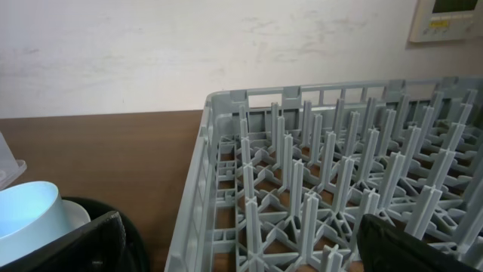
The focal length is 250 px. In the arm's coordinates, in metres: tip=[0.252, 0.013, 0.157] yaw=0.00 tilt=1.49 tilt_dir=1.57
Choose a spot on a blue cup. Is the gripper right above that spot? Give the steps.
Blue cup: at (27, 196)
Where the gripper would land: below the image
Gap right in the image ~ -0.219 m
Gap up in the image ~ 0.116 m
Image right, in the arm's axes = (cos(yaw), sin(yaw)) = (cos(0.00), sin(0.00)) = (1.000, 0.000)
Image up, in the arm's axes = (-sin(yaw), cos(yaw)) = (0.000, 1.000)
Move = gap right * image right + gap up * image up = -0.219 * (1.000, 0.000) + 0.116 * (0.000, 1.000) = (-0.219, 0.116) m
New position = tip + move = (0.252, 0.013) + (-0.219, 0.116) = (0.033, 0.129) m
Distance to move = sqrt((-0.219)**2 + 0.116**2) = 0.248 m
Lined up (within 0.02 m)? 0.248 >= 0.02, so no
